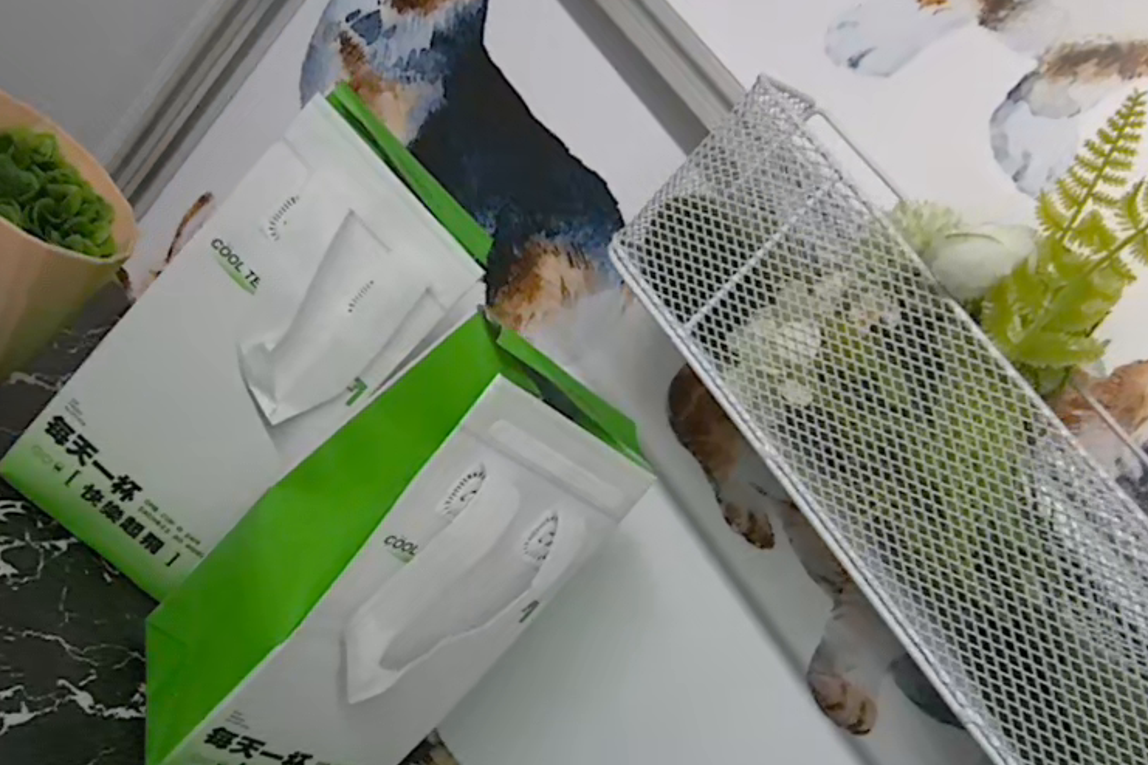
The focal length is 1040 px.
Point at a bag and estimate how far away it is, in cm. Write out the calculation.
Position in the image: (378, 579)
Edge pixels: (273, 490), (476, 683)
Size in the image = √((476 - 273)² + (683 - 490)²) = 280 px
Actual size ≈ 13.7 cm
Depth = focal length × actual size / size in the image = 1040 × 13.7 / 280 = 50.9 cm
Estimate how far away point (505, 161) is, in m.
0.69
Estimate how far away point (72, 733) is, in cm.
49.8
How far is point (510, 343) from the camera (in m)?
0.46
